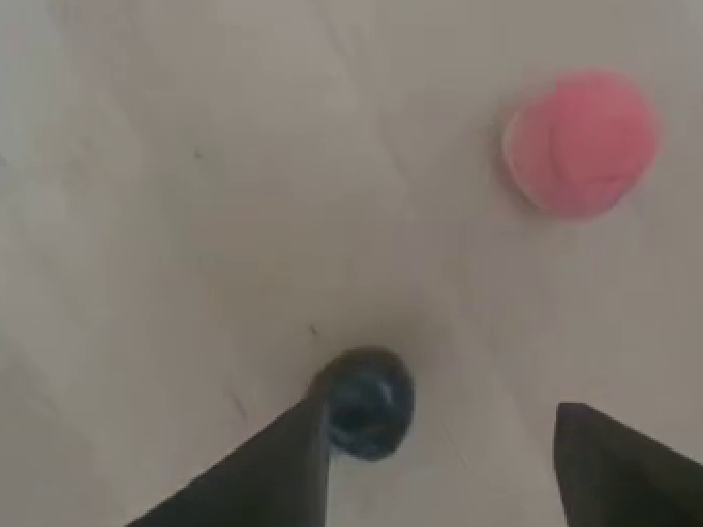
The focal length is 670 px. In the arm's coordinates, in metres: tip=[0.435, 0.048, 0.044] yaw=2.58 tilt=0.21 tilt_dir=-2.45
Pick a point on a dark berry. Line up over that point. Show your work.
Dark berry: pixel (364, 404)
Going straight down, the gripper lands at: (419, 369)
Offset right in the image ≈ -0.014 m
Offset up in the image ≈ -0.004 m
Image right, in the arm's axes = (cos(yaw), sin(yaw)) = (cos(2.58), sin(2.58)) = (-0.846, 0.533)
Image up, in the arm's axes = (-sin(yaw), cos(yaw)) = (-0.533, -0.846)
Move = offset right * image right + offset up * image up = -0.014 * (-0.846, 0.533) + (-0.004) * (-0.533, -0.846) = (0.014, -0.004) m
Goal = tip + move = (0.435, 0.048) + (0.014, -0.004) = (0.449, 0.044) m
Distance to move = sqrt(0.014^2 + (-0.004)^2) = 0.015 m
Lined up before the move (within 0.02 m)? 0.015 < 0.02, so yes
